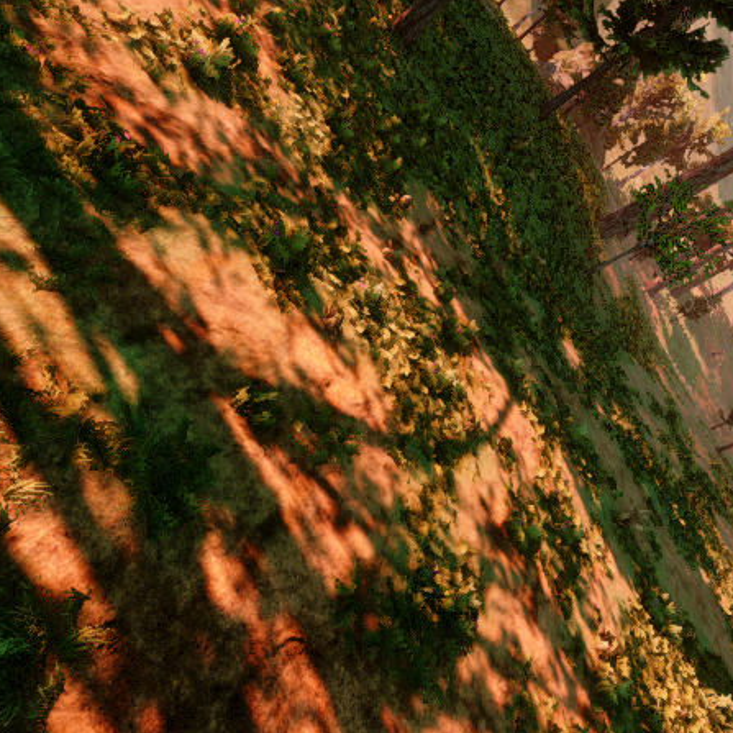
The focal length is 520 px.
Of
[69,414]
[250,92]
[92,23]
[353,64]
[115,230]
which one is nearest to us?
[69,414]

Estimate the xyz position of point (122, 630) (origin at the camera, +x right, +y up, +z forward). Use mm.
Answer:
(-1624, -1769, 3665)

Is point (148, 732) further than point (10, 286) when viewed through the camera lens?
No

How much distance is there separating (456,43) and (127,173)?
15.9m

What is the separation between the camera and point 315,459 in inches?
223

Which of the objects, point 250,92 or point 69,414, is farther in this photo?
point 250,92

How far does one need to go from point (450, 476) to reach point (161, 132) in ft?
18.9

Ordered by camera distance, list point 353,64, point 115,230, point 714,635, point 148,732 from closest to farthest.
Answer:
1. point 148,732
2. point 115,230
3. point 353,64
4. point 714,635

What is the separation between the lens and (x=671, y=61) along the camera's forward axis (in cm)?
2049

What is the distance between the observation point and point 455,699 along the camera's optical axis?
5.60 meters

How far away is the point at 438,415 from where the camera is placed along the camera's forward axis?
315 inches

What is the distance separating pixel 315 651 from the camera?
4661 millimetres

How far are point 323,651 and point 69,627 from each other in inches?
86.3

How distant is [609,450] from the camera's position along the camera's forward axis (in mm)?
13996

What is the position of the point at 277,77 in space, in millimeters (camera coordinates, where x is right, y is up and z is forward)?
(-1507, 5008, 9067)

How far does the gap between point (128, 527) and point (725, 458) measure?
38525 millimetres

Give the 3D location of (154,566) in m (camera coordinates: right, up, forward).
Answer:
(-1.54, -1.47, 4.00)

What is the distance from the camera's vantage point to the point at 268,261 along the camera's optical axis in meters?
6.61

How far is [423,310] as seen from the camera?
9.42 metres

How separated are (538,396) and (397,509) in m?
6.32

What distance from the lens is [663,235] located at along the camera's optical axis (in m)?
19.5

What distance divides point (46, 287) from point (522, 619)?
269 inches

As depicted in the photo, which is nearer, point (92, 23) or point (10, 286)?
point (10, 286)
